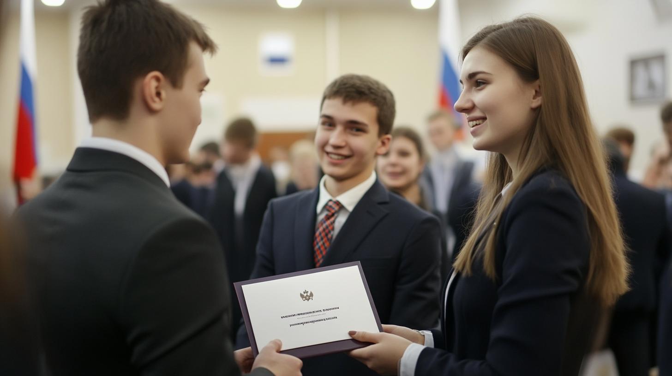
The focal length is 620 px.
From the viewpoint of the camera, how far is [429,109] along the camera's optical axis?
13.9m

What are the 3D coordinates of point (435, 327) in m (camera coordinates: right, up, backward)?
(0.34, -0.48, -2.14)

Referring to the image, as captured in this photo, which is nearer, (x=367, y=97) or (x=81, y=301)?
(x=81, y=301)

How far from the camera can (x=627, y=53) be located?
8.73 metres

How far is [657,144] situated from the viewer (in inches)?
217

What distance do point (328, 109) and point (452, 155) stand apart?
3549mm

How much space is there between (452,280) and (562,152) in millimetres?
420

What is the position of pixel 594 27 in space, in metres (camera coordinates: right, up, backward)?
(3.91, 2.43, -9.36)

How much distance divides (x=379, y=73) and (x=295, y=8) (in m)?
2.26

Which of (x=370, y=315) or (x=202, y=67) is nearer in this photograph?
(x=202, y=67)

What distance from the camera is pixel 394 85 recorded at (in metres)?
13.6

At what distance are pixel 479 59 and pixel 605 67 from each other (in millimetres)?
8649

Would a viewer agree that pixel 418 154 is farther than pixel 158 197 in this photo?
Yes

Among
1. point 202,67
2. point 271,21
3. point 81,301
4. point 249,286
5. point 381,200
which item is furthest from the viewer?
point 271,21

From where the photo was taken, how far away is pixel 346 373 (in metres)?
1.99

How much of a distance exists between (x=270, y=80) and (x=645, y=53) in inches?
289

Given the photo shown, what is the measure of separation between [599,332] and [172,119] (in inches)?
124

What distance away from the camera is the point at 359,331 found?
1587 millimetres

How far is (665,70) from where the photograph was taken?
312 inches

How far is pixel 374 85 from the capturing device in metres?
2.33

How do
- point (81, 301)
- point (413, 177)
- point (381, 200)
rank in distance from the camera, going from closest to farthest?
1. point (81, 301)
2. point (381, 200)
3. point (413, 177)

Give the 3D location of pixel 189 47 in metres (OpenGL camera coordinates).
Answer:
(-0.31, 0.30, -1.30)

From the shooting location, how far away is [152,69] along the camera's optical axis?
1.24 metres
